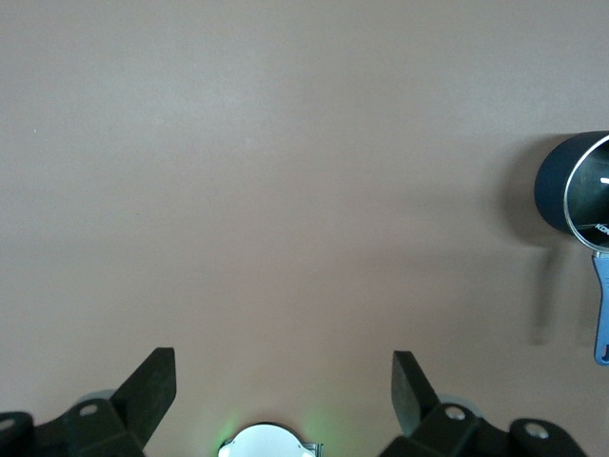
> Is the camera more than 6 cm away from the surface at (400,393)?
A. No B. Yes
B. Yes
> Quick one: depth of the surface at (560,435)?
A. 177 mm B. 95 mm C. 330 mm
B. 95 mm
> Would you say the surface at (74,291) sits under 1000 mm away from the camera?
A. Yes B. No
A. Yes
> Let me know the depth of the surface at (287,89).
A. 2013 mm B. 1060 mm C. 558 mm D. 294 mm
C. 558 mm
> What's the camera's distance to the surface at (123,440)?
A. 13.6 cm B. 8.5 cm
B. 8.5 cm
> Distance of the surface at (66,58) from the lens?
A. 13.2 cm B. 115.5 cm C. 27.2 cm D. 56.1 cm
D. 56.1 cm
